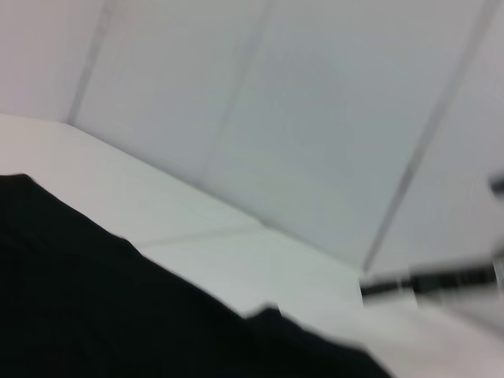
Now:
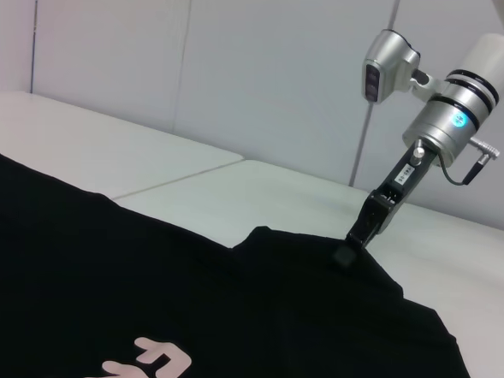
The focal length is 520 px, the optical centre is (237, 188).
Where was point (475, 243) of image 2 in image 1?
[483, 356]
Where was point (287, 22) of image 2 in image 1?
[328, 106]
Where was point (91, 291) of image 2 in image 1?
[109, 341]
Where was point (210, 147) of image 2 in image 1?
[233, 208]
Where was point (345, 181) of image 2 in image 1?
[360, 267]
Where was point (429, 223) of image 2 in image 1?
[439, 327]
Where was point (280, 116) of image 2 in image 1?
[306, 192]
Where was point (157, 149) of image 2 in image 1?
[182, 202]
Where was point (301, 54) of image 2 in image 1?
[337, 137]
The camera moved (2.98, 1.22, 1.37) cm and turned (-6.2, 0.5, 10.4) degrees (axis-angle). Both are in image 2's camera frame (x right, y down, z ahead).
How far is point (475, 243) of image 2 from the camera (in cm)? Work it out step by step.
In image 1: (483, 356)
Lens distortion: small
Corrected for the turn = (483, 356) rotated by (6.2, -0.5, -10.4) degrees = (492, 251)
Shift in x = 492 - 475 = 17 px
Pixels from centre = 492 - 237 = 255 px
Depth = (focal length * move right - pixels from centre * move ahead) / shift = (520 * 2.98 - 255 * 1.37) / 17 = (1549.6 - 349.35) / 17 = 1200.25 / 17 = 70.6 cm
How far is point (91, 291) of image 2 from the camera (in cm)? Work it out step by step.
In image 1: (109, 341)
Lens distortion: small
Corrected for the turn = (109, 341) rotated by (6.2, -0.5, -10.4) degrees = (132, 302)
Shift in x = 132 - 91 = 41 px
Pixels from centre = 132 - 237 = -105 px
Depth = (focal length * move right - pixels from centre * move ahead) / shift = (520 * 2.98 - (-105) * 1.37) / 41 = (1549.6 - (-143.85)) / 41 = 1693.45 / 41 = 41.3 cm
